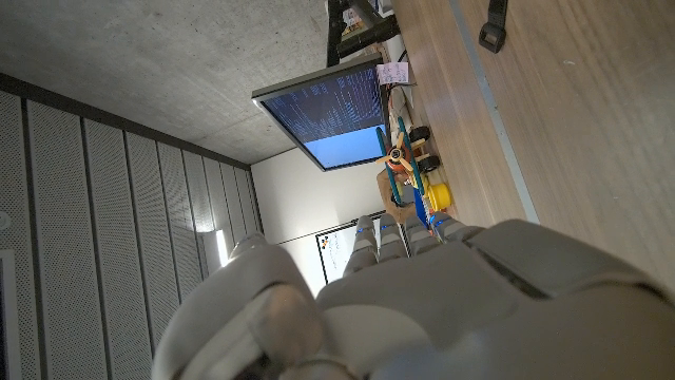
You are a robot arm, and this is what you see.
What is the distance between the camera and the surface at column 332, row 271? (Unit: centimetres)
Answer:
Approx. 206.4 centimetres
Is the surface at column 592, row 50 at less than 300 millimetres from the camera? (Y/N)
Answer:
Y
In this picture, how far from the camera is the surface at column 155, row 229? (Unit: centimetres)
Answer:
Approx. 140.1 centimetres
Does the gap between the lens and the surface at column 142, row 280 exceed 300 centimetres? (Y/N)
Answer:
N
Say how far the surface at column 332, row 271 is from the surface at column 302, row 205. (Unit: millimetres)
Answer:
Approx. 704 millimetres
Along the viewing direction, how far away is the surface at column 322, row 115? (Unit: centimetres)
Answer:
Approx. 75.2 centimetres
